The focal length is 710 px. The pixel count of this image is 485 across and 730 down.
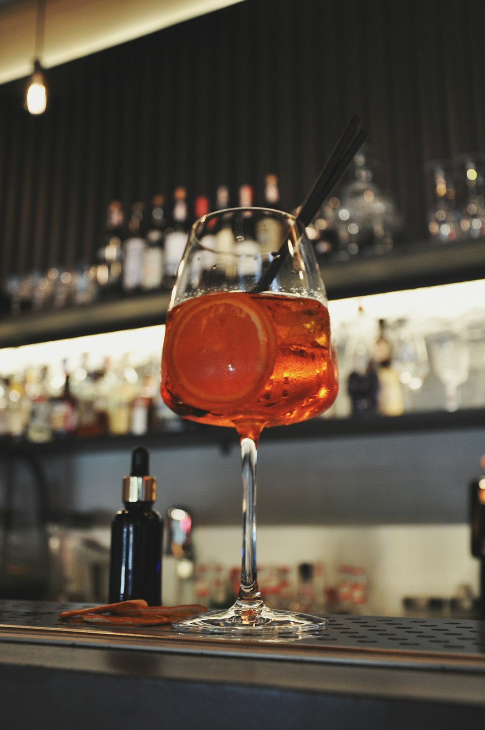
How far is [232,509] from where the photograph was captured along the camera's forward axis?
2668 millimetres

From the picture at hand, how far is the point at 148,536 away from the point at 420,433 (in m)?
1.78

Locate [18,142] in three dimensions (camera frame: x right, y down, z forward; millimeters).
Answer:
(-1099, -1092, 3473)

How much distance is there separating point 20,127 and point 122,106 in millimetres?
600

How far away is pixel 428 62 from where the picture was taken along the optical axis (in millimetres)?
2521

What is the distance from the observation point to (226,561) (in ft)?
8.53

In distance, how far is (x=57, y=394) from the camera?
2.86 metres

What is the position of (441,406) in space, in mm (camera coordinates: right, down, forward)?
(635, 134, 2262)

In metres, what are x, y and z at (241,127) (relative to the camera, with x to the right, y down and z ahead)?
(0.00, -0.96, 2.86)

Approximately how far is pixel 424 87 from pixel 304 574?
1719 millimetres

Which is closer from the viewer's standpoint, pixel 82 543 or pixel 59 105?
pixel 82 543

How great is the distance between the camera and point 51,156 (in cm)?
336

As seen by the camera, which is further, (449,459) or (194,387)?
(449,459)

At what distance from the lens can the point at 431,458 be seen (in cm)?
233

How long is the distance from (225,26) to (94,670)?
307 cm

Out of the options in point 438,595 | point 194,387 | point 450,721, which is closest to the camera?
point 450,721

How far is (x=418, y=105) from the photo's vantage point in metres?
2.50

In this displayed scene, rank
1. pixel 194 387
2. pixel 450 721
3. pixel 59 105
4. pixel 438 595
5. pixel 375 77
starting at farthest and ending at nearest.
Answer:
1. pixel 59 105
2. pixel 375 77
3. pixel 438 595
4. pixel 194 387
5. pixel 450 721

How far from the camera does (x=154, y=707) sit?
366 mm

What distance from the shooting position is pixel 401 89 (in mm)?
2545

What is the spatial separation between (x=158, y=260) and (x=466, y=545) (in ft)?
4.63

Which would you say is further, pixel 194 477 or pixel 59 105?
pixel 59 105

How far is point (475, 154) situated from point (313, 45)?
86 centimetres
